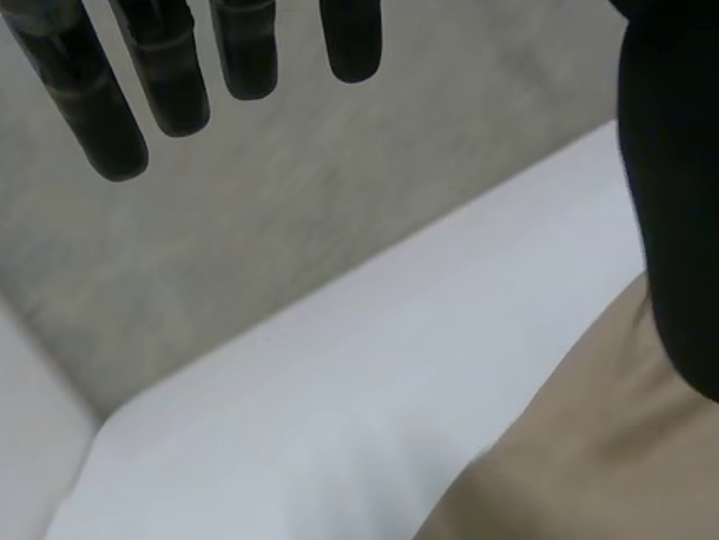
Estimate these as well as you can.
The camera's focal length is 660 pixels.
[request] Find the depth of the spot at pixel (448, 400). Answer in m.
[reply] Approximately 0.389 m
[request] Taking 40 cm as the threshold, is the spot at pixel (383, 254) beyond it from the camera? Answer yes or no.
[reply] Yes
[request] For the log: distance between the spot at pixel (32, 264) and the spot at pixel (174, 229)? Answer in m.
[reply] Approximately 0.148 m
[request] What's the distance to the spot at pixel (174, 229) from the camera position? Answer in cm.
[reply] Approximately 69.0 cm
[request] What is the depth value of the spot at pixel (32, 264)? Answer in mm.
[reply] Approximately 674 mm
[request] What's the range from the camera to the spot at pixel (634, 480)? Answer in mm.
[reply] Approximately 266 mm
